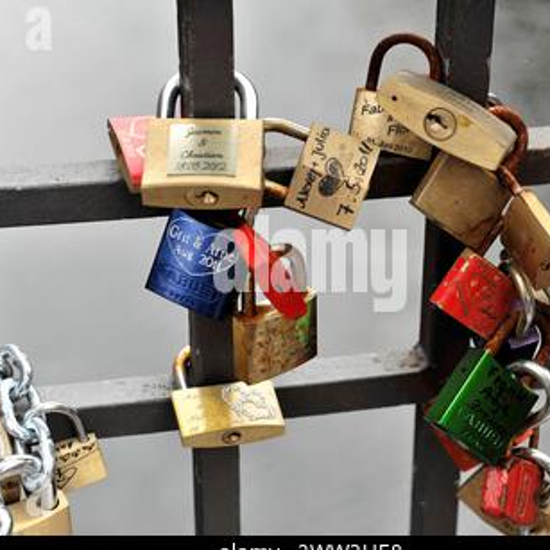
Prompt: What's your best estimate of how long the gold padlock at x=273, y=330 is in inches? Answer in JSON.
Response: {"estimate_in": 2.2}

Prompt: What's the real length of the padlock at x=529, y=217, longest dimension in inches? Answer in JSON.
Response: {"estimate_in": 3.0}

Prompt: Planning a pinch grasp on the gold padlock at x=273, y=330: how wide is it in inches? Answer in JSON.
Response: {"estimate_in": 1.4}

Prompt: How wide is the green padlock at x=491, y=402, so I know how far to open the claw in inches? Answer in JSON.
Response: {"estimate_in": 1.5}

